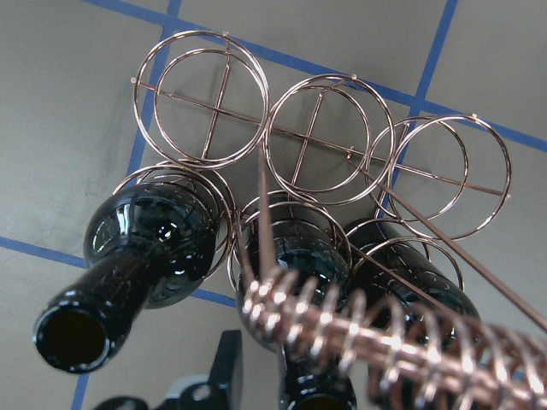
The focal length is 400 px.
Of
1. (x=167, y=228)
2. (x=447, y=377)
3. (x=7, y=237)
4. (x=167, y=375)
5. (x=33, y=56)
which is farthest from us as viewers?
(x=167, y=375)

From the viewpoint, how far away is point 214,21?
0.345 metres

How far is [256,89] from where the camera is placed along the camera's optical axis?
0.358m

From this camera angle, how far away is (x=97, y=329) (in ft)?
0.408

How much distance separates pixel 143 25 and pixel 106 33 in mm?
33

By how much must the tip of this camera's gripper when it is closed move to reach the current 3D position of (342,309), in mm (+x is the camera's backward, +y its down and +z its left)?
(-89, 7, -29)

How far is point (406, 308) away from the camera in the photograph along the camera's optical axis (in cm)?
23.2

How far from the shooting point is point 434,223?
391mm

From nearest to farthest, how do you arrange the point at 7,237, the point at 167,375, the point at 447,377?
1. the point at 447,377
2. the point at 7,237
3. the point at 167,375

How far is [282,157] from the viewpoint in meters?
0.371

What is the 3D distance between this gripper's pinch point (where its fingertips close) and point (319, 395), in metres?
0.022

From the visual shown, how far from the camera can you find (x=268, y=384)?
0.418 m

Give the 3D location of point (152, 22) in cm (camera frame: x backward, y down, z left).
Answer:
(-34.3, -15.7, 11.0)

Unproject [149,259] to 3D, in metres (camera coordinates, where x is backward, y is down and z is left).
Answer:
(-0.167, 0.024, 0.055)

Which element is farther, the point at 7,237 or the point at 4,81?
the point at 7,237

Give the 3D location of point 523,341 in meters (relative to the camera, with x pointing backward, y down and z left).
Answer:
(-0.118, 0.042, -0.073)

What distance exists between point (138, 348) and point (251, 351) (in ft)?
0.378

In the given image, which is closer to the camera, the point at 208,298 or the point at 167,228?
the point at 167,228

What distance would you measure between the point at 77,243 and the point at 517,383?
376 mm

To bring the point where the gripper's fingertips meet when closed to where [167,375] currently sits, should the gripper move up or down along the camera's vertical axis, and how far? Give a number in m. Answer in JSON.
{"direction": "down", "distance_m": 0.120}

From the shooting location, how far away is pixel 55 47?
0.344 meters

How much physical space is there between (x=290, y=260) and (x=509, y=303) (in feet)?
1.000

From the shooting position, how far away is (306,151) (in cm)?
37.1

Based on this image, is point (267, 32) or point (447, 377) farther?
point (267, 32)

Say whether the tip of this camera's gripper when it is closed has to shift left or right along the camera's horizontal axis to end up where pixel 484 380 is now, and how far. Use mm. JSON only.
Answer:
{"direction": "right", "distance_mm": 44}

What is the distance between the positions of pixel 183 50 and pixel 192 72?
20 millimetres

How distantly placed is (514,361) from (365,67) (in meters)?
0.301
